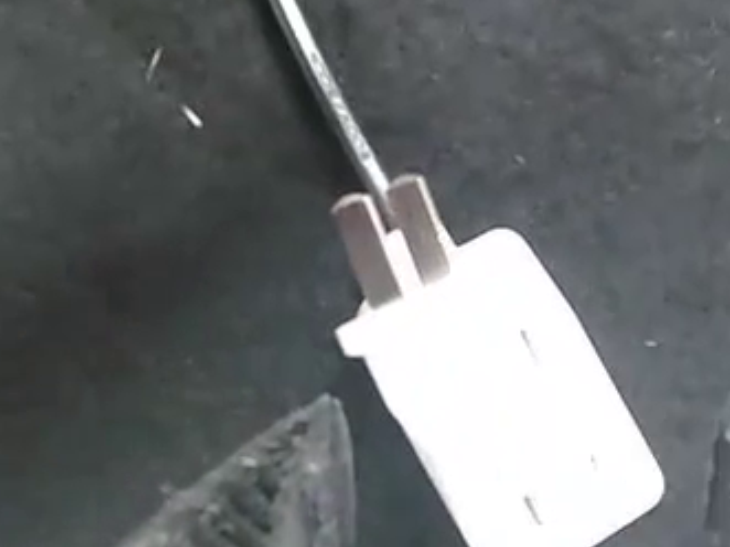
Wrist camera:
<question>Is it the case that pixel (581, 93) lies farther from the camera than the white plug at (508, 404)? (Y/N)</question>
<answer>Y</answer>
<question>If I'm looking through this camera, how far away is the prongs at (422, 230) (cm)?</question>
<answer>14.5 cm from the camera.</answer>
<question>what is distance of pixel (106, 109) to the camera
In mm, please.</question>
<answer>Looks like 159 mm.</answer>
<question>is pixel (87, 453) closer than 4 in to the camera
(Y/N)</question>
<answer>N</answer>
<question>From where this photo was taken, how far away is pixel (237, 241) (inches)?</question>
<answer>Around 6.3 in.</answer>
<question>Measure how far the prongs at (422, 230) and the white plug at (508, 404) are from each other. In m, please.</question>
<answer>Estimated: 0.029 m.</answer>
